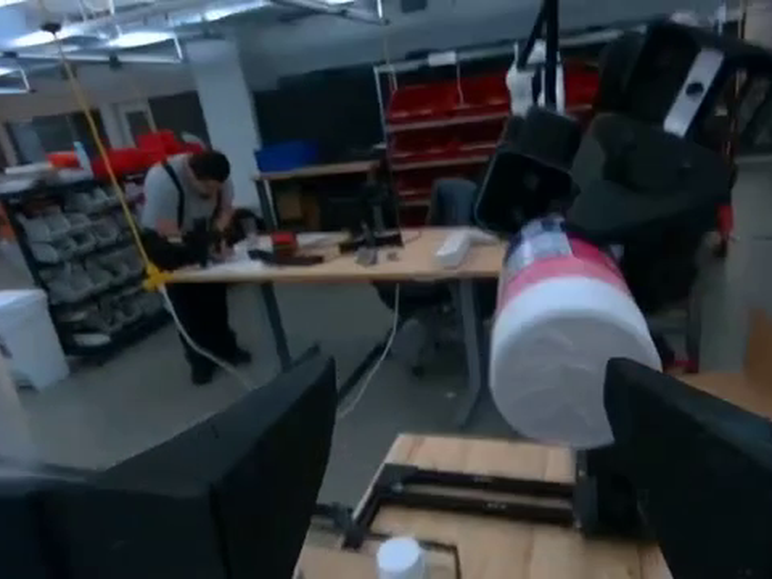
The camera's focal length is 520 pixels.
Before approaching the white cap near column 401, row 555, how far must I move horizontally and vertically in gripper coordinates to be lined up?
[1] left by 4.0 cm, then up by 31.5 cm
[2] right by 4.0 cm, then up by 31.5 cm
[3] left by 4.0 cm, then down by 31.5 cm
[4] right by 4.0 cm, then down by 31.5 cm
3
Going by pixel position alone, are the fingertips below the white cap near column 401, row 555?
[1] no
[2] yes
1
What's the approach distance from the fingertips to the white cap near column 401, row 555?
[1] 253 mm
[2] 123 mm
1
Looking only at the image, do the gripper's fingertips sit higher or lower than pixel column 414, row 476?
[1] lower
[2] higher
2
